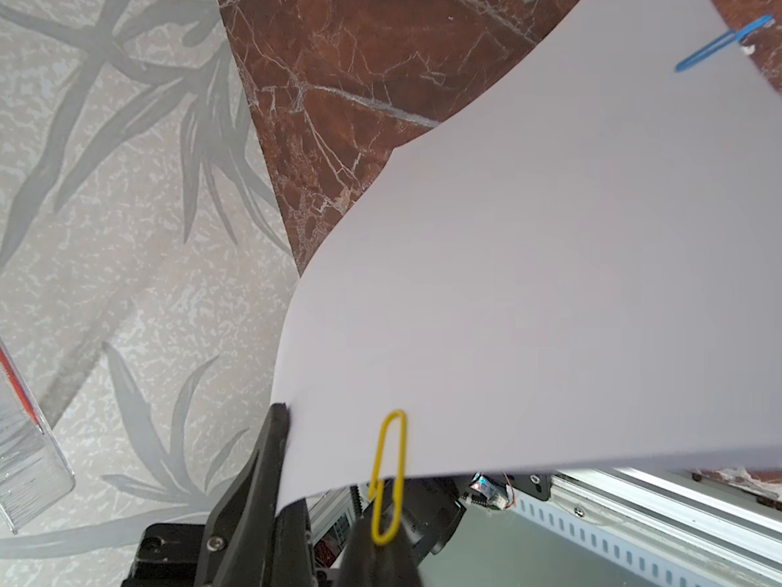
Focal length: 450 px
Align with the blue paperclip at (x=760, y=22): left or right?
Right.
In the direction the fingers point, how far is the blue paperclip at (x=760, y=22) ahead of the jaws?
19.1 centimetres.
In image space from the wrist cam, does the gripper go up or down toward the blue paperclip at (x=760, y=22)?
Up.
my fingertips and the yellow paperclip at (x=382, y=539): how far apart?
1.2 centimetres.
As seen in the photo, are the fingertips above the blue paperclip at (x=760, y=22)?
No.
